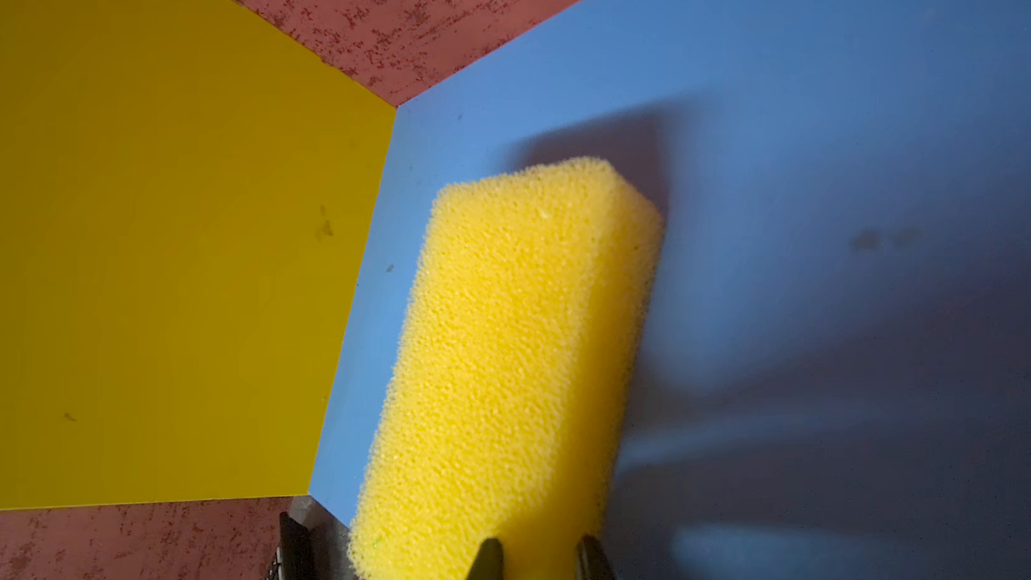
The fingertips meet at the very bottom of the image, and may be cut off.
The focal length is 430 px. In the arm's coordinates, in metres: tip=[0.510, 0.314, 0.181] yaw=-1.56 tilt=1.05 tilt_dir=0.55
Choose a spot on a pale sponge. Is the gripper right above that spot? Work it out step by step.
Pale sponge: pixel (493, 456)
Going straight down, the gripper lands at: (528, 563)
Gap right in the image ≈ -0.003 m
Gap up in the image ≈ 0.021 m
Image right, in the arm's axes = (cos(yaw), sin(yaw)) = (cos(-1.56), sin(-1.56)) = (0.011, -1.000)
Image up, in the arm's axes = (-sin(yaw), cos(yaw)) = (1.000, 0.011)
Move = gap right * image right + gap up * image up = -0.003 * (0.011, -1.000) + 0.021 * (1.000, 0.011) = (0.021, 0.003) m
Target = tip + move = (0.510, 0.314) + (0.021, 0.003) = (0.531, 0.317) m
Length of the move = sqrt(0.021^2 + 0.003^2) = 0.021 m
Lined up (within 0.02 m)? 0.021 >= 0.02, so no
